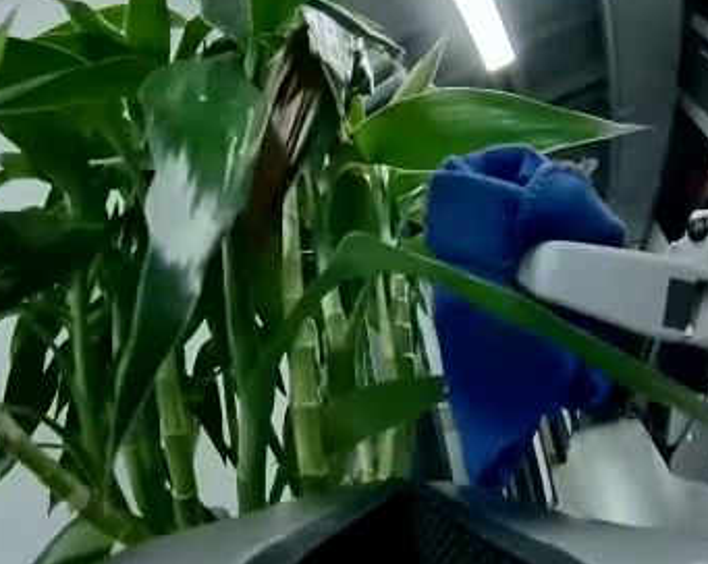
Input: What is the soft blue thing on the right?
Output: A folded cloth
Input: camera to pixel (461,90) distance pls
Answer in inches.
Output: 7.4 in
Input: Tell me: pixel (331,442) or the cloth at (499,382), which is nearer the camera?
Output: The cloth at (499,382)
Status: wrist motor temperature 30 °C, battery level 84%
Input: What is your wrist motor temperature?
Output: 30 °C
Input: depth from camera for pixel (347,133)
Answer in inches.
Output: 10.7 in
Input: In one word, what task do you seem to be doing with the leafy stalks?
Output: Wiping
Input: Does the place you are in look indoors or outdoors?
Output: Indoors
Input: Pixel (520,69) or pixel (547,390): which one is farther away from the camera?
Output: Pixel (520,69)
